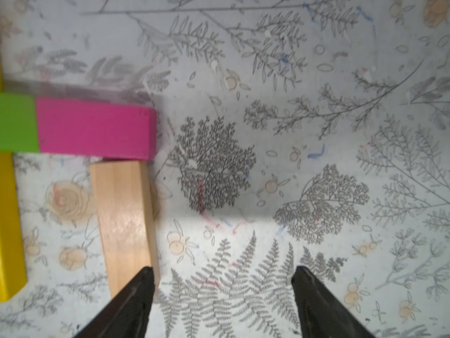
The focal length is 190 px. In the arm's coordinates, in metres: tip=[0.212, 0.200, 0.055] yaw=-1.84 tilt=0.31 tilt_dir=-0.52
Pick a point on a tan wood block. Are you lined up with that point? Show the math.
Tan wood block: pixel (120, 183)
Spot straight below the gripper: (220, 231)
Gap right in the image ≈ -0.062 m
Gap up in the image ≈ 0.038 m
Image right, in the arm's axes = (cos(yaw), sin(yaw)) = (cos(-1.84), sin(-1.84)) = (-0.266, -0.964)
Image up, in the arm's axes = (-sin(yaw), cos(yaw)) = (0.964, -0.266)
Move = gap right · image right + gap up · image up = -0.062 · (-0.266, -0.964) + 0.038 · (0.964, -0.266) = (0.053, 0.050) m
Goal = tip + move = (0.212, 0.200) + (0.053, 0.050) = (0.265, 0.250) m
Length of the move = √(0.053² + 0.050²) = 0.073 m
Lined up (within 0.02 m)? 0.073 ≥ 0.02, so no
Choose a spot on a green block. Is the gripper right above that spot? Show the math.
Green block: pixel (8, 121)
Spot straight below the gripper: (220, 231)
Gap right in the image ≈ -0.116 m
Gap up in the image ≈ 0.072 m
Image right, in the arm's axes = (cos(yaw), sin(yaw)) = (cos(-1.84), sin(-1.84)) = (-0.266, -0.964)
Image up, in the arm's axes = (-sin(yaw), cos(yaw)) = (0.964, -0.266)
Move = gap right · image right + gap up · image up = -0.116 · (-0.266, -0.964) + 0.072 · (0.964, -0.266) = (0.100, 0.093) m
Goal = tip + move = (0.212, 0.200) + (0.100, 0.093) = (0.312, 0.293) m
Length of the move = √(0.100² + 0.093²) = 0.137 m
Lined up (within 0.02 m)? 0.137 ≥ 0.02, so no
